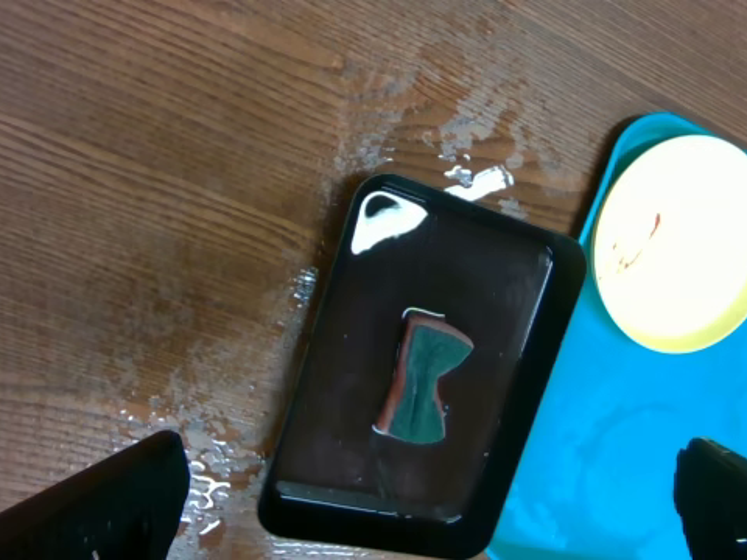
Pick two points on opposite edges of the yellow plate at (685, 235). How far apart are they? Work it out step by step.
Real size: about 19.2 cm
Edge pixels: (685, 136), (685, 352)
Apparent size = 352 - 136 = 216 px
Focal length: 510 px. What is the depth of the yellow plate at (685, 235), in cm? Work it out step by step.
Distance = focal length * real size / apparent size = 510 * 19.2 / 216 = 45.3 cm
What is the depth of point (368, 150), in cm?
37.2
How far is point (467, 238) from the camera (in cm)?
39.7
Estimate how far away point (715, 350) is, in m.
0.480
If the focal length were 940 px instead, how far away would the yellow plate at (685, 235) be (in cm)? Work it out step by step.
Distance = focal length * real size / apparent size = 940 * 19.2 / 216 = 83.6 cm
